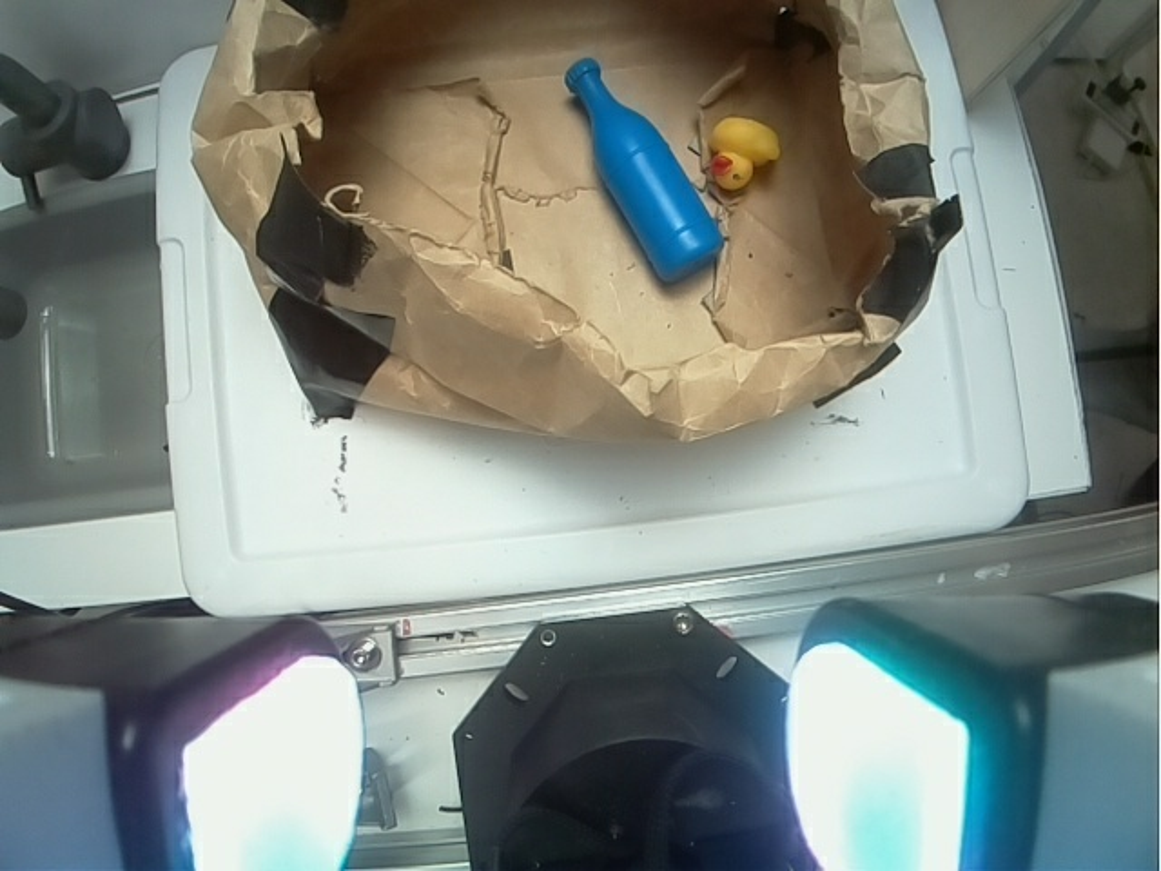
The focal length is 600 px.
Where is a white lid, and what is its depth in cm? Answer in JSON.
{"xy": [599, 510], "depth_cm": 28.5}
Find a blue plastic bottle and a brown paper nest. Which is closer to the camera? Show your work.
Blue plastic bottle: at (639, 167), depth ≈ 27.1 cm
Brown paper nest: at (599, 372), depth ≈ 18.3 cm
Compare the depths: 18.3 < 27.1
Answer: brown paper nest
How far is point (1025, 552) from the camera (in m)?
0.280
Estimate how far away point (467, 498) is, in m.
0.286
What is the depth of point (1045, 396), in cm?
28.5
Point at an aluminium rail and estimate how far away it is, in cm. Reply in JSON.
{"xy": [762, 608], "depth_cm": 28.1}
